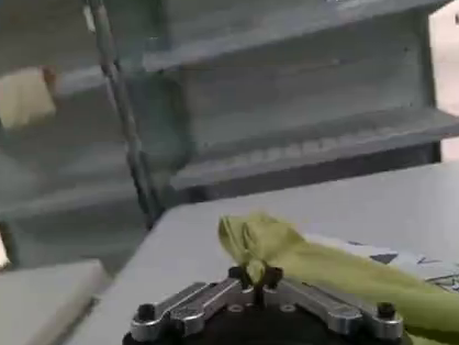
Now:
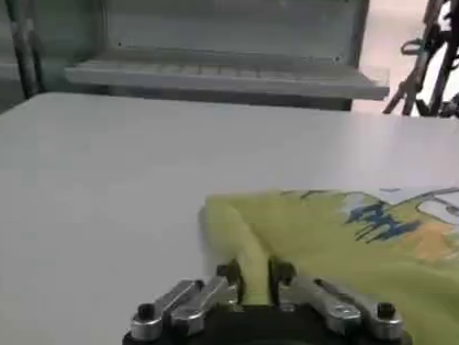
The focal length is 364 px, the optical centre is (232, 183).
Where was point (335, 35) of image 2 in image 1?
[404, 83]
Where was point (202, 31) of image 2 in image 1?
[276, 114]
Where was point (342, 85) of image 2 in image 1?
[425, 128]
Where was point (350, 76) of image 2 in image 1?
[432, 117]
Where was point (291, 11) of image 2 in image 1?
[354, 74]
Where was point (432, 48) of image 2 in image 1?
out of view
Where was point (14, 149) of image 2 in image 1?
[169, 264]
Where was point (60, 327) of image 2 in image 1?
out of view
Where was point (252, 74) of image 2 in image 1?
[332, 141]
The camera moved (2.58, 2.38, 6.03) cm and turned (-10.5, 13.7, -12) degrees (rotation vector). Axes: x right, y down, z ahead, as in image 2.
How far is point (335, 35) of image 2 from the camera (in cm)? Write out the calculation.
Match in image 1: (404, 83)
Lens distortion: small
With the camera's turn undone = (404, 83) rotated by (10.5, -13.7, 12) degrees = (337, 48)
Shift in y = 48 - 35 = 13 px
Pixels from centre = 48 - 183 = -135 px
Depth = (focal length · move down - pixels from centre · move ahead) / shift = (364 · 2.38 - (-135) · 6.03) / 13 = (866.32 - (-814.05)) / 13 = 1680.37 / 13 = 129.3 cm
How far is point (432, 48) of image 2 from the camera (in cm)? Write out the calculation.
Match in image 1: out of view, so can't triangulate
Depth by eye ≈ 118.8 cm
